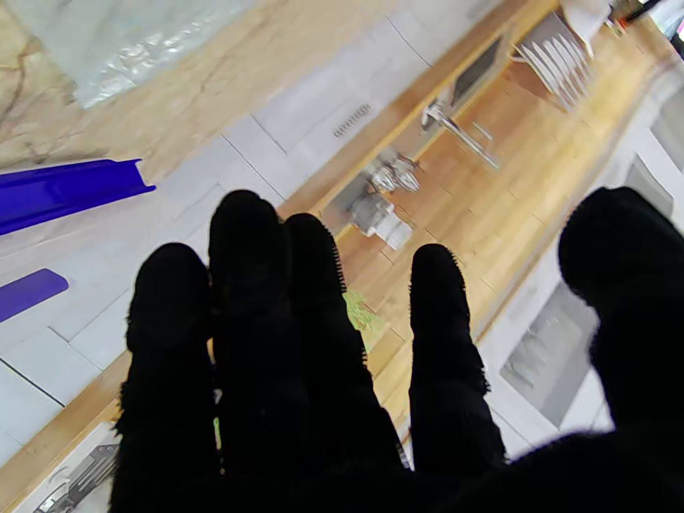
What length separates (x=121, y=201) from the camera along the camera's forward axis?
0.283 meters

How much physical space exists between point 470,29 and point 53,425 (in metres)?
0.868

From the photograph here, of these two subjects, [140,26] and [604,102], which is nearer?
[140,26]

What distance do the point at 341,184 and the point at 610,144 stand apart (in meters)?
0.561

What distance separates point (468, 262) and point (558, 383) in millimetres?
227

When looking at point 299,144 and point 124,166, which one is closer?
point 124,166

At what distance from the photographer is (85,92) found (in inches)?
9.28

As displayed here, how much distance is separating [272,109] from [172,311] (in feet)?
1.712

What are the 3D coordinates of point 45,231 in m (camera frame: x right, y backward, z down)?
(-0.170, -0.223, -0.014)

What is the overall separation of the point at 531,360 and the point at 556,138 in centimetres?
40.5

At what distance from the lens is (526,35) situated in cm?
73.9

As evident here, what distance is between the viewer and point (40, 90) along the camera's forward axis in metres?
0.207

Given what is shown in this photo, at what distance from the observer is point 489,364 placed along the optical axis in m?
0.571

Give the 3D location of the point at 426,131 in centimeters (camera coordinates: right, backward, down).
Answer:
(13.7, -62.6, -20.2)

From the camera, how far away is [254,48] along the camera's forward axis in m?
0.361

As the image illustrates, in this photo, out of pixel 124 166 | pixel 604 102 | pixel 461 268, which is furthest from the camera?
pixel 604 102

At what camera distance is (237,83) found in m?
0.402

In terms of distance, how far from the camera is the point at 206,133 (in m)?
0.459

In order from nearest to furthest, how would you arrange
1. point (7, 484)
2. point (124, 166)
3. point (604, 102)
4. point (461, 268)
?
point (124, 166)
point (7, 484)
point (461, 268)
point (604, 102)

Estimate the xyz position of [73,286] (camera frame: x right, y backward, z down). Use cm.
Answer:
(-30.9, -44.7, 3.5)

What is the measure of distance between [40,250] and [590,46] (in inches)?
38.79

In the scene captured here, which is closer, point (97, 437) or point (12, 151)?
point (12, 151)

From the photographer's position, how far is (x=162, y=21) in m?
0.235
